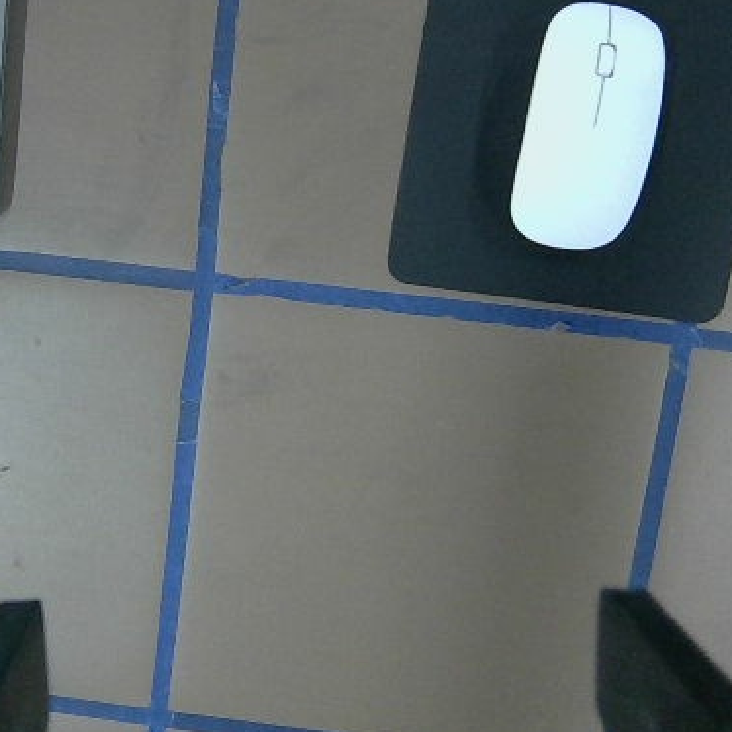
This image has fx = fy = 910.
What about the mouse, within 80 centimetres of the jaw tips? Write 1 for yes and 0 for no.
1
